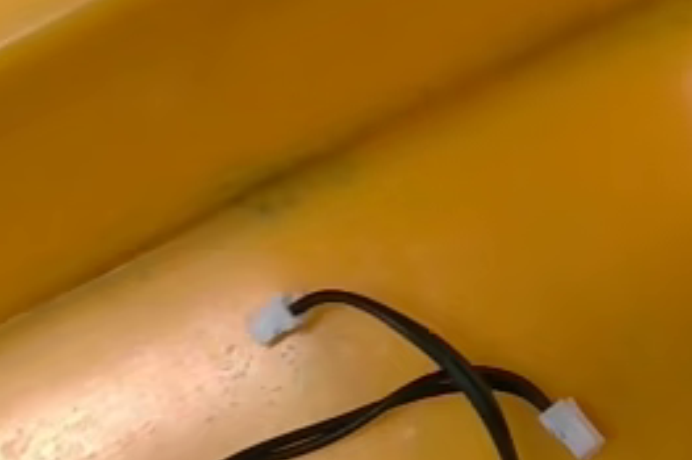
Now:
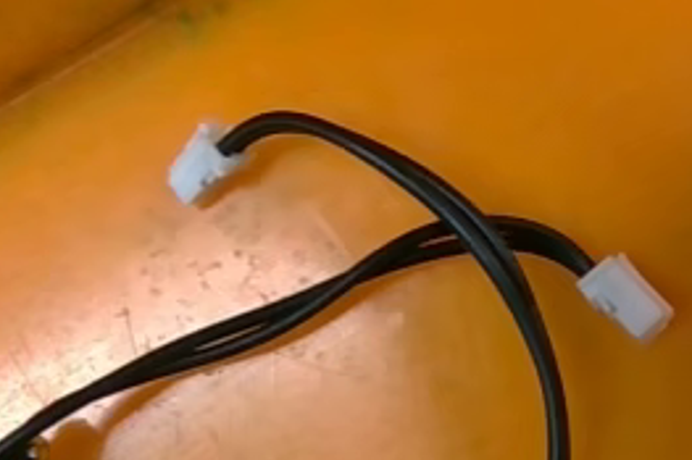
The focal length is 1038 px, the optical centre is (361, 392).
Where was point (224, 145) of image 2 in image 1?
[291, 309]
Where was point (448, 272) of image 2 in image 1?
[447, 404]
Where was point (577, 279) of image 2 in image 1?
[539, 413]
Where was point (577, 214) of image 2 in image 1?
[540, 365]
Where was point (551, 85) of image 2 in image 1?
[525, 273]
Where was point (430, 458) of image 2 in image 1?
out of view
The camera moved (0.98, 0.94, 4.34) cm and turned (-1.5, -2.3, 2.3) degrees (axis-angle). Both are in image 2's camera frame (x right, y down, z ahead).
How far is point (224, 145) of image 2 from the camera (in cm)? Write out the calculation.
In image 1: (291, 309)
Lens distortion: small
Corrected for the turn = (291, 309) rotated by (1.5, 2.3, -2.3) degrees = (329, 284)
Shift in y = 284 − 145 = 139 px
Pixels from centre = 284 − 392 = -108 px
Depth = (focal length × move down − pixels from centre × move ahead) / shift = (1038 × 0.94 − (-108) × 4.34) / 139 = (975.72 − (-468.72)) / 139 = 1444.44 / 139 = 10.4 cm
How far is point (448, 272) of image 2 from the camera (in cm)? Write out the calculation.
In image 1: (447, 404)
Lens distortion: small
Corrected for the turn = (447, 404) rotated by (1.5, 2.3, -2.3) degrees = (489, 373)
Shift in y = 373 − 272 = 101 px
Pixels from centre = 373 − 392 = -19 px
Depth = (focal length × move down − pixels from centre × move ahead) / shift = (1038 × 0.94 − (-19) × 4.34) / 101 = (975.72 − (-82.46)) / 101 = 1058.18 / 101 = 10.5 cm
